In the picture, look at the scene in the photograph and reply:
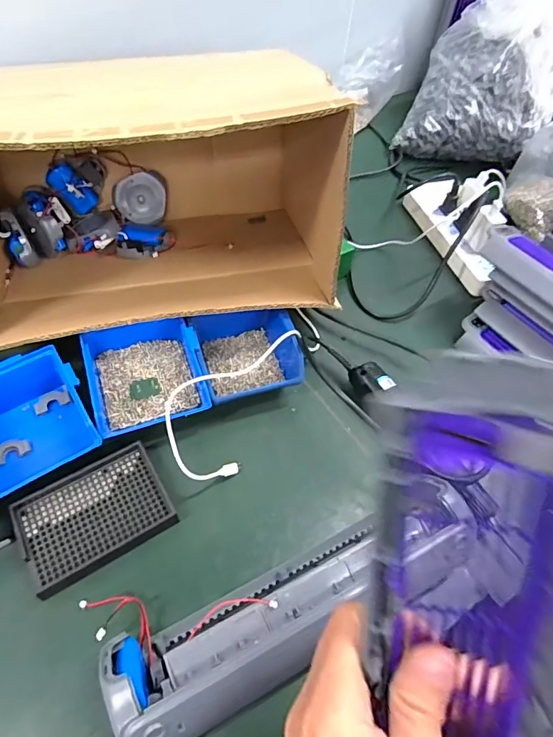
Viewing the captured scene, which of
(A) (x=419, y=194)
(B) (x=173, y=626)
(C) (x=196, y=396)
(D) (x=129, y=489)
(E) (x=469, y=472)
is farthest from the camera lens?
(A) (x=419, y=194)

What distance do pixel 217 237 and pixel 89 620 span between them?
1.596 feet

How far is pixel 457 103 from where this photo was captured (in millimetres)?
793

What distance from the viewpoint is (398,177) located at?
2.715 ft

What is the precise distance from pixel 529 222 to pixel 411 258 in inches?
8.44

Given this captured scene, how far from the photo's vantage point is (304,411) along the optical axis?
52.7 cm

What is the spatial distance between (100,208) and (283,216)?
279mm

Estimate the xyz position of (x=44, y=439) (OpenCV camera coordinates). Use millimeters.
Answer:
(-255, 77, 486)

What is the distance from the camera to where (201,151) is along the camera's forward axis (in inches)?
25.75

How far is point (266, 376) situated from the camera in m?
0.54

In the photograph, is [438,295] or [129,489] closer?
[129,489]

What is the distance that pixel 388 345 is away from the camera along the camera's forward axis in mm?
585

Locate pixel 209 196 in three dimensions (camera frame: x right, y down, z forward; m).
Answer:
(-0.105, -0.268, 0.693)

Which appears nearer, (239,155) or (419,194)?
(239,155)

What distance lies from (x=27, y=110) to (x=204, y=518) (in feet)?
1.42

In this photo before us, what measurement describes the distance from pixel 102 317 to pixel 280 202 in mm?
357

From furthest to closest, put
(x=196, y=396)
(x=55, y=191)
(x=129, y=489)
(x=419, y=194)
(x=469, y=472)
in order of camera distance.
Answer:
1. (x=419, y=194)
2. (x=55, y=191)
3. (x=196, y=396)
4. (x=129, y=489)
5. (x=469, y=472)

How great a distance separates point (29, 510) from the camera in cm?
43.0

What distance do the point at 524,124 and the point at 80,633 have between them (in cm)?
93.3

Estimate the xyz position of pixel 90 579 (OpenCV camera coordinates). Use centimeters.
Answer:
(-17.0, 19.1, 40.9)

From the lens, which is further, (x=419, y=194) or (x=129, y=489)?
(x=419, y=194)

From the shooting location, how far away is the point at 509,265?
1.807ft

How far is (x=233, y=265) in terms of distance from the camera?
591mm
